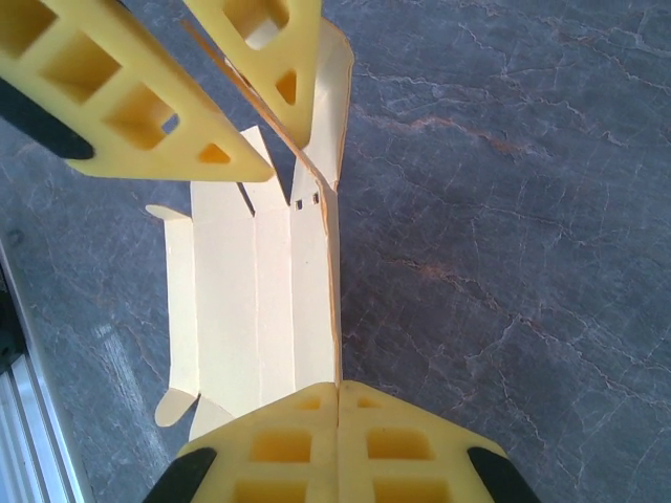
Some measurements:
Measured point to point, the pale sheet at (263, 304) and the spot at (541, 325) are 7 inches apart.
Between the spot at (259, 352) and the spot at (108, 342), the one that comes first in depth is the spot at (259, 352).
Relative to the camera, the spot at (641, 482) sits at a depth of 9 inches.
